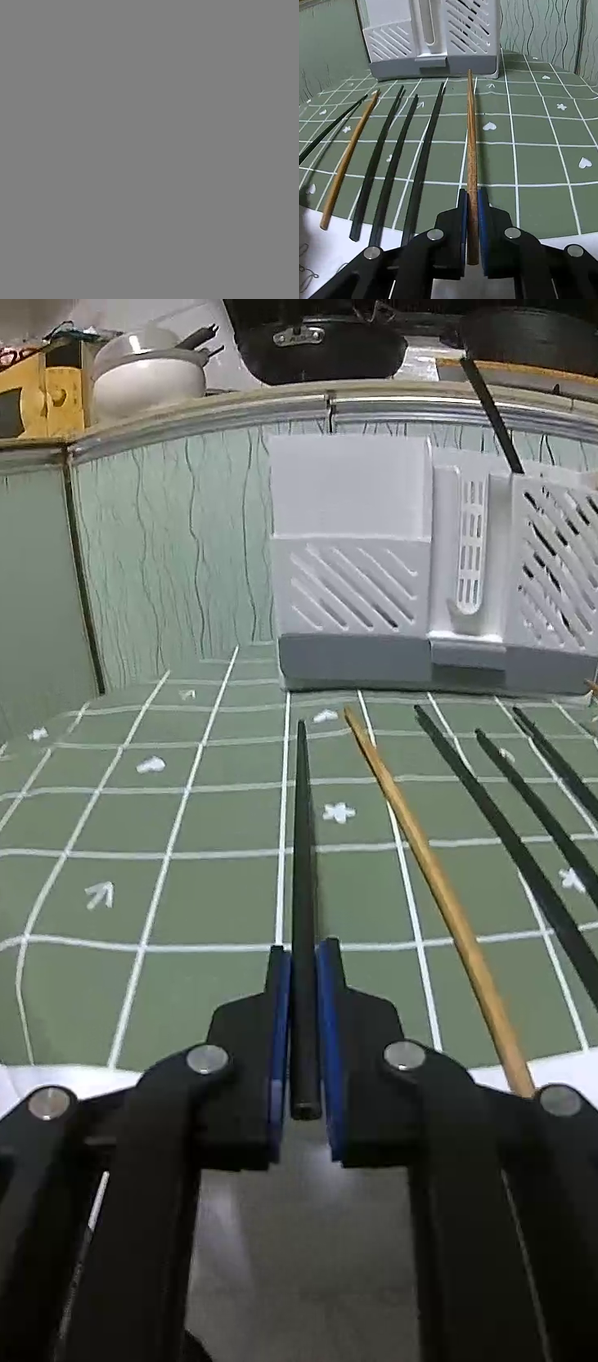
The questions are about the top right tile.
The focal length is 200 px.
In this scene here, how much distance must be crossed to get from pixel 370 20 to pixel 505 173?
36.0 centimetres

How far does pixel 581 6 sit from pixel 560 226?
1.932ft

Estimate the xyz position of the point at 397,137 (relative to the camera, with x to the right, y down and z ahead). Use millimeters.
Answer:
(-59, -14, 228)

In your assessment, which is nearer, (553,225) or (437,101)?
(553,225)

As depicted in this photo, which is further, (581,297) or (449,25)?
(449,25)

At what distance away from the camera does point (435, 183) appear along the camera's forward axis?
0.177 m

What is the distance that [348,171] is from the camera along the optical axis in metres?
0.203

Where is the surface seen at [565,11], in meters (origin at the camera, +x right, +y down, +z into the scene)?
(0.324, -0.403, 0.407)

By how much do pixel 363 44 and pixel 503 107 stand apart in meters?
0.883

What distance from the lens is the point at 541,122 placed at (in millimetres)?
217

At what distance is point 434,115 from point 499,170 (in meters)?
0.115

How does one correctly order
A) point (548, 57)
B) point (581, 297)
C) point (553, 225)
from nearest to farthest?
point (581, 297), point (553, 225), point (548, 57)

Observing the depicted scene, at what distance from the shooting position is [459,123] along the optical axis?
0.231 meters

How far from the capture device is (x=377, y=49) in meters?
0.323

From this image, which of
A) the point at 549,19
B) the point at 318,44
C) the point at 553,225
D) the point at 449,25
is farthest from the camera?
the point at 318,44

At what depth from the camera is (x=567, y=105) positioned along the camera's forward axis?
237mm

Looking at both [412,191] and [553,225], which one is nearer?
[553,225]

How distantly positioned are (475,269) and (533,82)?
0.283 metres

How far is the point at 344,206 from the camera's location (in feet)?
0.565

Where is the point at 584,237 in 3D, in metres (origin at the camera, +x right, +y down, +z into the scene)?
(0.100, 0.067, 0.116)

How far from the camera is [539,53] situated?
545mm

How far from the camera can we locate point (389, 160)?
204 mm

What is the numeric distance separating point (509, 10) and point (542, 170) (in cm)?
55.8
